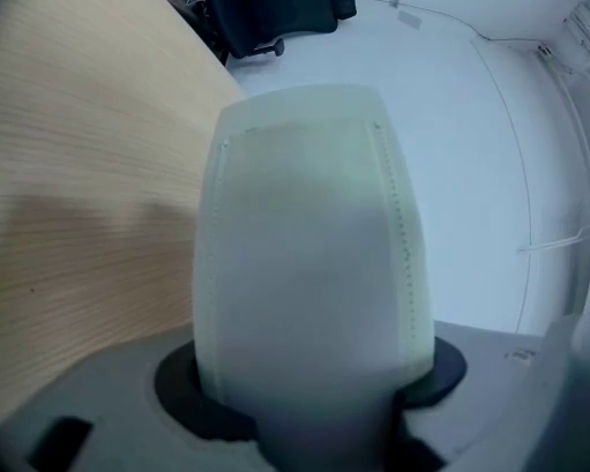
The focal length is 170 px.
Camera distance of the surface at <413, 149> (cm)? 76.2
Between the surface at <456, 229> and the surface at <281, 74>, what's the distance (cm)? 147.9
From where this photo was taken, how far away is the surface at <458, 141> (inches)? 26.4
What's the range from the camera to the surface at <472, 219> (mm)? 676
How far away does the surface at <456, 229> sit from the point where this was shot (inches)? 28.0
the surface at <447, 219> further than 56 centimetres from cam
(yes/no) Yes.
